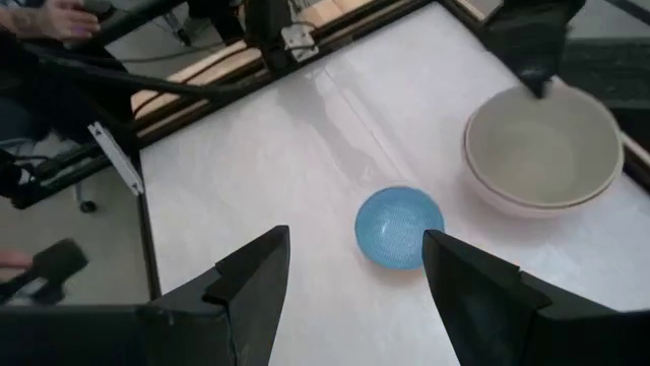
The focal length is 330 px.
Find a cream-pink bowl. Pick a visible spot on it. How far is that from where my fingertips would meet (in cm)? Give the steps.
Where the fingertips would meet: at (359, 240), depth ~ 10.9 cm
Cream-pink bowl: at (508, 198), depth ~ 41.4 cm
Forward = object depth - fingertip depth = 41.4 - 10.9 = 30.5 cm
Right of the fingertips ~ 21.8 cm
Down from the fingertips ~ -0.1 cm
Distance = sqrt(forward**2 + right**2 + down**2) = sqrt(30.5**2 + 21.8**2 + (-0.1)**2) = 37.5 cm
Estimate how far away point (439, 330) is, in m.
0.45
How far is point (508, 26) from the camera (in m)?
0.31
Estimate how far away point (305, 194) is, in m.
0.59
